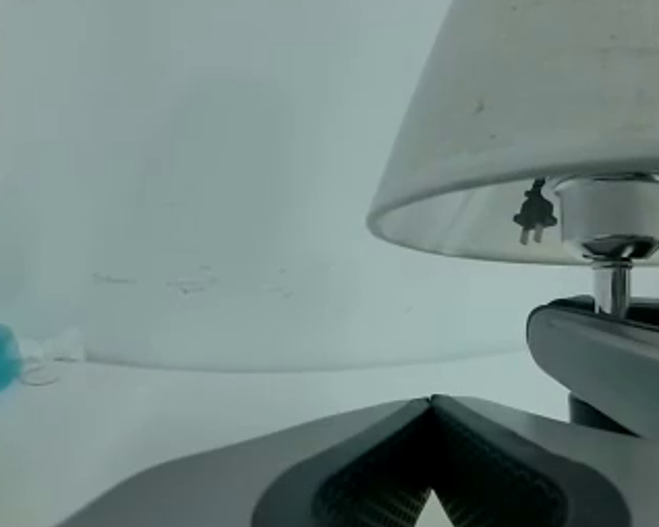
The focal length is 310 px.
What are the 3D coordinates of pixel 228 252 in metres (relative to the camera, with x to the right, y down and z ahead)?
(-0.144, -0.015, 0.465)

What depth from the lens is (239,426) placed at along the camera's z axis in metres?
0.480

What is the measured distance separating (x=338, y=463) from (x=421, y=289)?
0.473 m

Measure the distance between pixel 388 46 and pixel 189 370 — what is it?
24.35 inches

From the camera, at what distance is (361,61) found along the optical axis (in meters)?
0.479

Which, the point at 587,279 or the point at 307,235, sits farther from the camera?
the point at 587,279

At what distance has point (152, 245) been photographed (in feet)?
1.467

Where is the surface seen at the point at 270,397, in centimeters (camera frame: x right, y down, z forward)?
(-9.7, 20.4, 48.7)

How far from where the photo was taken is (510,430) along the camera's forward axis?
6.7cm

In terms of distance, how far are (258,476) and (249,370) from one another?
44.6 cm

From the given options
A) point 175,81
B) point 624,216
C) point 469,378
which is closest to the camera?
point 624,216

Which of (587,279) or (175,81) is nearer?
(175,81)

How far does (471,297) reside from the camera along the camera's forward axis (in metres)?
0.531

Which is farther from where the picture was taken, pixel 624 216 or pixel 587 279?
pixel 587 279

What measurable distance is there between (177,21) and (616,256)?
2.070 ft

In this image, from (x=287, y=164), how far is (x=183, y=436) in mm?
439

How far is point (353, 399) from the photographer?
1.662ft

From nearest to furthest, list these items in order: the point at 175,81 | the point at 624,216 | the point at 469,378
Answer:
the point at 624,216, the point at 175,81, the point at 469,378

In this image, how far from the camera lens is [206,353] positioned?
470mm

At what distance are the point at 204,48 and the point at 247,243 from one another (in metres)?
0.310

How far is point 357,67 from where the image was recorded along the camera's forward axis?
0.479 m

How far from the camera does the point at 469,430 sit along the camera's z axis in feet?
0.243

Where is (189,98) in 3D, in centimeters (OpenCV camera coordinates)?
(-21.9, -23.5, 44.1)
